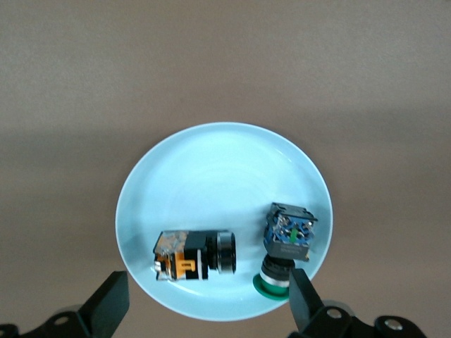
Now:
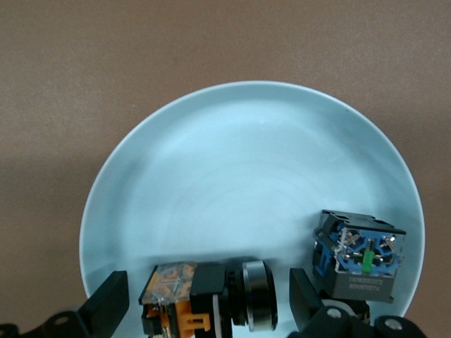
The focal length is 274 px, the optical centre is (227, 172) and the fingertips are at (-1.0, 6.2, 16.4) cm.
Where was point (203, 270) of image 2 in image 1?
[192, 236]
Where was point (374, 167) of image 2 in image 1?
[306, 177]
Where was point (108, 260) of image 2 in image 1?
[132, 226]
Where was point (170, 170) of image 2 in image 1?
[174, 170]
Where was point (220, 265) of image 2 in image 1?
[203, 234]
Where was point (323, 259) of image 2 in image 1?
[268, 233]
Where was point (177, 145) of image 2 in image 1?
[180, 155]
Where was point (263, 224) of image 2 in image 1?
[233, 209]
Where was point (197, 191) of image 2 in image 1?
[191, 185]
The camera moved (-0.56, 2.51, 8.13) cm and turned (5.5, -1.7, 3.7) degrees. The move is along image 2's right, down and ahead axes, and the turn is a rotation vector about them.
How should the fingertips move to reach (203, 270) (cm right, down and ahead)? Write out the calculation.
Match in image 1: (192, 236)
Lens distortion: small
Corrected for the turn = (192, 236) rotated by (-5.5, 1.7, -3.7) degrees = (205, 266)
Parallax in y = 266 − 270 = -4 px, too small to triangulate
Estimated depth ≈ 15.0 cm
Right of the camera = (x − centre x) × depth / focal length = (203 − 227) × 15.0 / 274 = -1.3 cm
Down from the camera = (y − centre y) × depth / focal length = (270 − 172) × 15.0 / 274 = 5.4 cm
Offset = (right, down, depth) − fingertips = (-1.3, 5.4, 15.0) − (-1.0, 6.2, 16.4) = (-0.3, -0.8, -1.4) cm
Would the fingertips close on that exact spot? yes
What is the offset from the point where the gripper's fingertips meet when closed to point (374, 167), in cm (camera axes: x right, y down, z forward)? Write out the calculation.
Match in image 1: (306, 177)
Lens distortion: small
Corrected for the turn = (306, 177) rotated by (-5.5, 1.7, -3.7) degrees = (316, 198)
Parallax in x = 316 − 374 = -58 px
Pixels from centre = 316 − 227 = 89 px
Depth = (focal length × move right − pixels from centre × move ahead) / parallax = (274 × (-0.56) − 89 × 8.13) / (-58) = (-153.44 − 723.57) / (-58) = -877.01 / (-58) = 15.1 cm
Right of the camera = (x − centre x) × depth / focal length = (374 − 227) × 15.1 / 274 = 8.1 cm
Down from the camera = (y − centre y) × depth / focal length = (167 − 172) × 15.1 / 274 = -0.3 cm
Offset = (right, down, depth) − fingertips = (8.1, -0.3, 15.1) − (-1.0, 6.2, 16.4) = (9.1, -6.5, -1.3) cm
Would the fingertips close on that exact spot? no
